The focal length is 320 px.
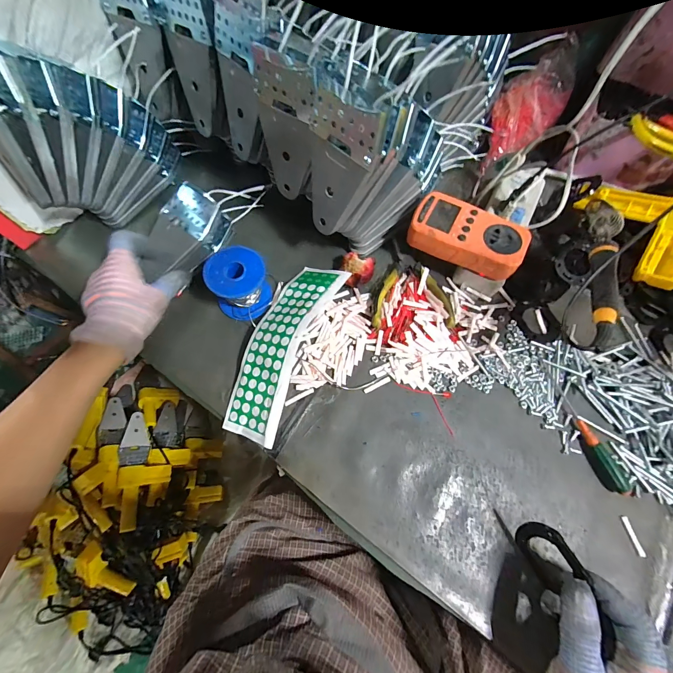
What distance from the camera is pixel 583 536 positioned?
311mm

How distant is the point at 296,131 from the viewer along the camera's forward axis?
30.3cm

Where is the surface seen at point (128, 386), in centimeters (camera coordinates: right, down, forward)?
(-73.0, 17.7, 111.8)

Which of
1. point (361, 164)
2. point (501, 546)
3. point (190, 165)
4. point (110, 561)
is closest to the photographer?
point (361, 164)

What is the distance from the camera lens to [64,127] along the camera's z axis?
313 millimetres

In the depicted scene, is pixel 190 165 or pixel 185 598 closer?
pixel 185 598

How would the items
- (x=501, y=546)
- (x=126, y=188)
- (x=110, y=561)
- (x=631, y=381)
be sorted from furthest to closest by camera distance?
(x=110, y=561) > (x=126, y=188) > (x=631, y=381) > (x=501, y=546)

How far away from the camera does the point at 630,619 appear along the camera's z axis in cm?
23.4

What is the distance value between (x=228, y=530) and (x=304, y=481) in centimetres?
20.1

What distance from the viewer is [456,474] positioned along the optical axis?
1.078ft

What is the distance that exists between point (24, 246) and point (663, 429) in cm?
78.6

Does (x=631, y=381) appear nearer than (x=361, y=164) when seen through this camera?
No

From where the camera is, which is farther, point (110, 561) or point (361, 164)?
point (110, 561)

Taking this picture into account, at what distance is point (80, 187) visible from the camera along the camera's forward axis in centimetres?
36.1

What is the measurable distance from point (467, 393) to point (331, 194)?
0.259 metres

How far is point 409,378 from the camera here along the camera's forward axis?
0.358 meters

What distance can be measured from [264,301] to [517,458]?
0.332 metres

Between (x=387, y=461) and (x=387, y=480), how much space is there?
19 mm

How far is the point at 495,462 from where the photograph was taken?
33.3 cm

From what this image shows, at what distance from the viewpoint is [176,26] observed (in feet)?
1.064

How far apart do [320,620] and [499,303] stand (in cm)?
39.6

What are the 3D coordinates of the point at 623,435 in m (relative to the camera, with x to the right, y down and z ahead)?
(0.312, 0.108, 0.346)

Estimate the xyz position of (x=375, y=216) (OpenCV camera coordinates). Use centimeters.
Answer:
(4.4, -13.7, 36.3)
